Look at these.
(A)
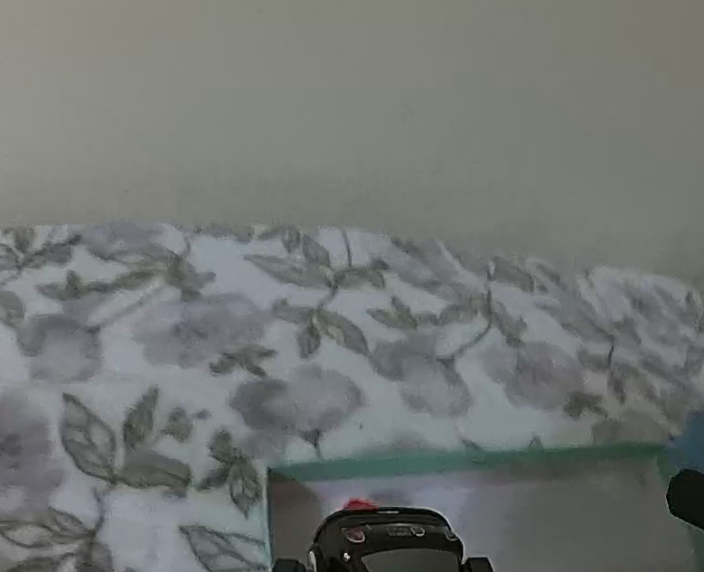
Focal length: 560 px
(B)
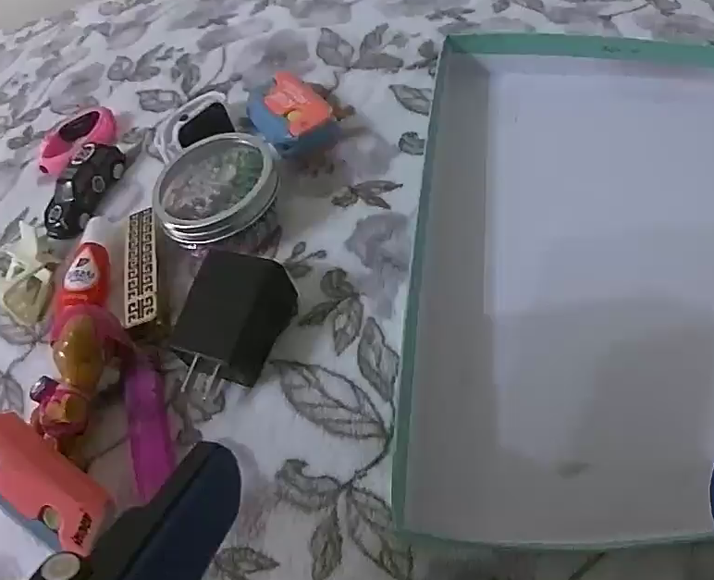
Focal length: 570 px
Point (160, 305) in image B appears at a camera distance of 11 inches.
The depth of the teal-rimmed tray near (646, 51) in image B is 12 inches.
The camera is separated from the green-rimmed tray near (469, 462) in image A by 10 inches.
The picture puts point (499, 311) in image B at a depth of 10 inches.
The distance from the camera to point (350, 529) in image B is 8 inches.
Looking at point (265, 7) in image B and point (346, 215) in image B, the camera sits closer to point (346, 215) in image B.
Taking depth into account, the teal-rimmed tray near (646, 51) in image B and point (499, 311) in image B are 8 inches apart.
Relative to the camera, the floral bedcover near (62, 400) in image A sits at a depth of 10 inches.
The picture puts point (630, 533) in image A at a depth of 10 inches.
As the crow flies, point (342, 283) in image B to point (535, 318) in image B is 4 inches.
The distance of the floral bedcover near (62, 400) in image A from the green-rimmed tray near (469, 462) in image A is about 8 inches.
